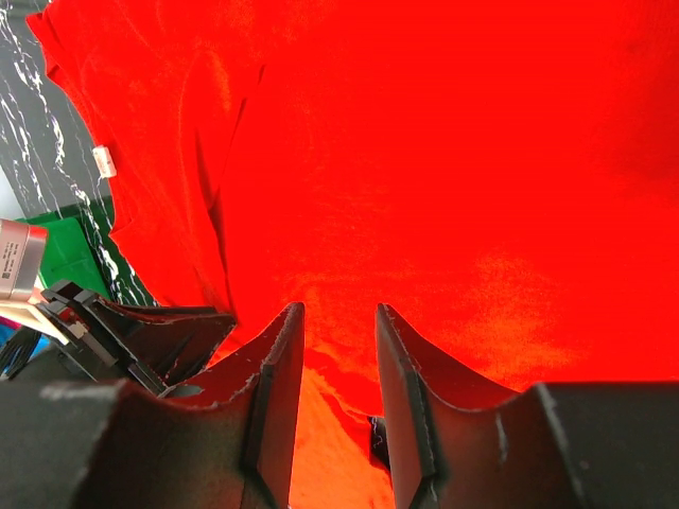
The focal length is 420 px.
Query: Check whether the red cloth at (460, 164) lies right of the TCP. Reply YES or NO.
Result: YES.
Query: How far to go forward till I'm level with the red cloth at (460, 164)?
Result: 6.9cm.
